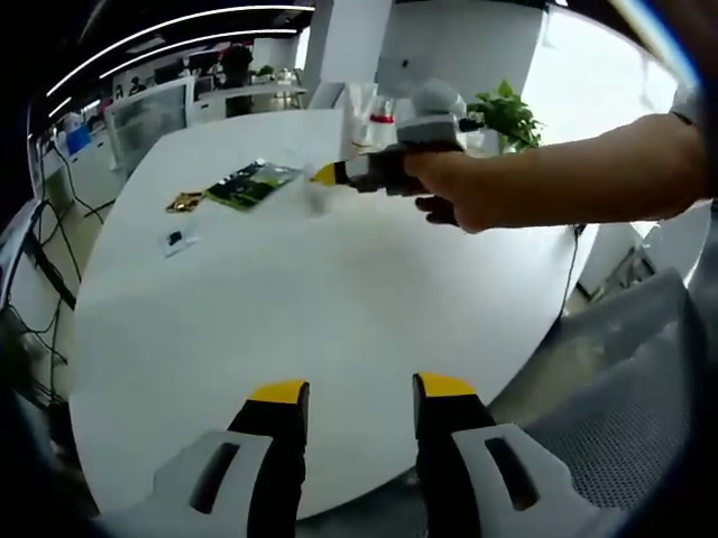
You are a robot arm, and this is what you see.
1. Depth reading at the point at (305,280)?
24.7 centimetres.
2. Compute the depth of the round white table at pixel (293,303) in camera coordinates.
22.6 centimetres.
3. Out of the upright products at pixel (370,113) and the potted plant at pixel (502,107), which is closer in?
The upright products.
